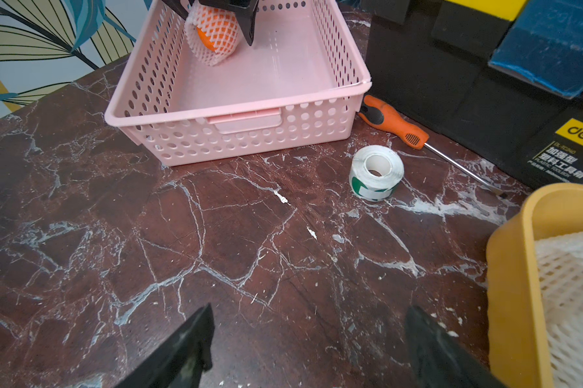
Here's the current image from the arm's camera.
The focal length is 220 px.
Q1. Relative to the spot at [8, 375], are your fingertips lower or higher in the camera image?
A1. The fingertips are higher in the camera image.

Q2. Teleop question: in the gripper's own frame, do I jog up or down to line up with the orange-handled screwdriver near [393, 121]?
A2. Shift up.

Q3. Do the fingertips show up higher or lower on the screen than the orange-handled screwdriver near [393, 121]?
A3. The fingertips are lower in the picture.

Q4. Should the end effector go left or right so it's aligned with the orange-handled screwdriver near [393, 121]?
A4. Right, as far as I can tell.

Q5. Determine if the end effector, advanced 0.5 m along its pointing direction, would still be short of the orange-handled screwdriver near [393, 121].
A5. no

